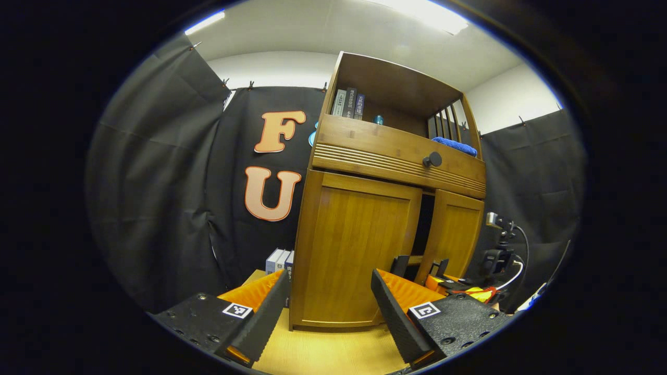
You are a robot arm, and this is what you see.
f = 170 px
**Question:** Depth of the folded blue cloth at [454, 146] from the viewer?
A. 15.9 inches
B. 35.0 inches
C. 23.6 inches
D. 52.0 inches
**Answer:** A. 15.9 inches

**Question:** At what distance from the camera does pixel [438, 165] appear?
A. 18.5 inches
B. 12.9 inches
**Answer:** B. 12.9 inches

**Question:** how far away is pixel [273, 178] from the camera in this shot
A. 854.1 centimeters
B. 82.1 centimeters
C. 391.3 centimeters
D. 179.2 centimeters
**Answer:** B. 82.1 centimeters

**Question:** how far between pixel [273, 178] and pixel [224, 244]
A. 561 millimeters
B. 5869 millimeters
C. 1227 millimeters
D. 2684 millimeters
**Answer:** A. 561 millimeters

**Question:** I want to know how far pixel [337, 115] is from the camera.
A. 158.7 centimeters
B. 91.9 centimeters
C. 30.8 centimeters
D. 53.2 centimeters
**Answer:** D. 53.2 centimeters

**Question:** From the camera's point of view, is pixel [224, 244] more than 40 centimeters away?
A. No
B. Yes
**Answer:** B. Yes

